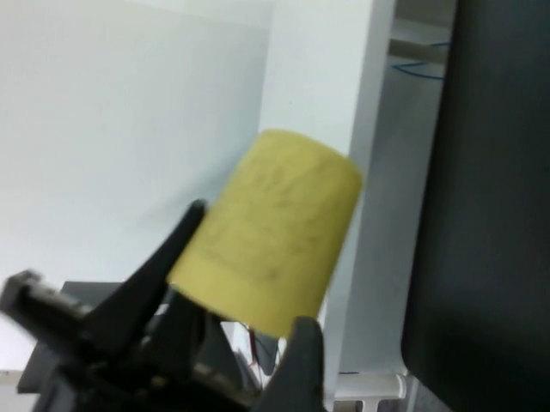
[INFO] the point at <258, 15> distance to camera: 116 centimetres
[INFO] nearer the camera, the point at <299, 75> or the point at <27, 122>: The point at <299, 75>
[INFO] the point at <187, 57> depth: 115 centimetres
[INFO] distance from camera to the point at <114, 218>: 120 centimetres
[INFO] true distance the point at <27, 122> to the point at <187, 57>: 36 centimetres
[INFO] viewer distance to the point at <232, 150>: 124 centimetres
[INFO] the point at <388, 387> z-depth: 107 centimetres
